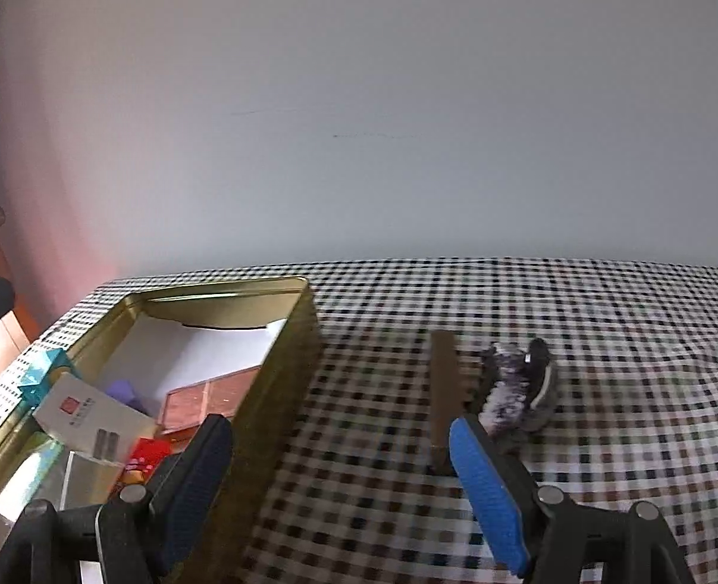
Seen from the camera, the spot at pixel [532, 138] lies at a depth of 12.5 in.
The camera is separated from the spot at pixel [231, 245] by 17.3 in.
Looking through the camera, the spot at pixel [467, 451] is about 3.7 in away.
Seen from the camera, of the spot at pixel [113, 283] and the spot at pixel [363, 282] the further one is the spot at pixel [113, 283].
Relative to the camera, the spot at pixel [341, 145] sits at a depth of 14.1 in.
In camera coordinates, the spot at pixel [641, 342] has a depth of 8.4 in.
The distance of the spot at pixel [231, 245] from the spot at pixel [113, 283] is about 9.9 in.
